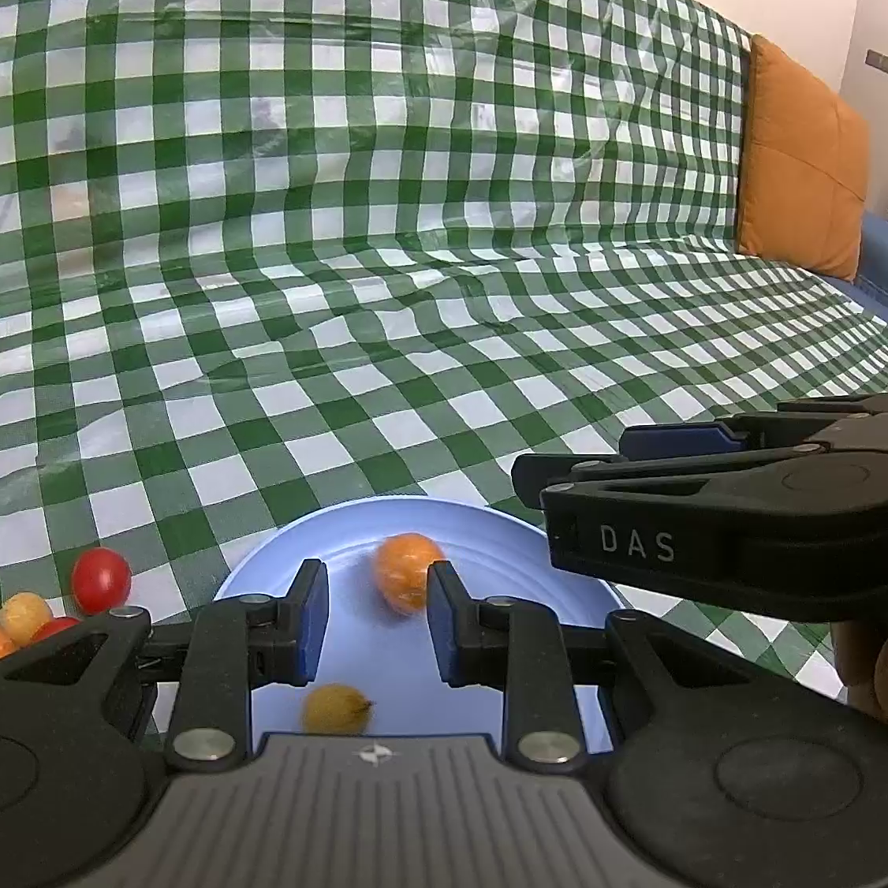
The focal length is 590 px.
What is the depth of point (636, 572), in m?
0.113
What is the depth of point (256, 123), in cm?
47.7
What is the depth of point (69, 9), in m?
0.336
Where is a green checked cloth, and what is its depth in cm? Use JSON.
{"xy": [166, 234], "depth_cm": 48.1}
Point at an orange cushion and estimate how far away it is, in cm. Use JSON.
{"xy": [805, 156], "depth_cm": 81.8}
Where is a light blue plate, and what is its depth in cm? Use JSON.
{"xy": [376, 651], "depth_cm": 25.8}
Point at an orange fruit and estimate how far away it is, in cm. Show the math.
Pixel: (402, 558)
Edges: (389, 604), (419, 534)
Size in pixels = √((419 - 389)² + (604 - 534)²) = 76 px
Physical size ≈ 3.6 cm
Depth = focal length × physical size / size in pixels = 590 × 3.6 / 76 = 27.9 cm
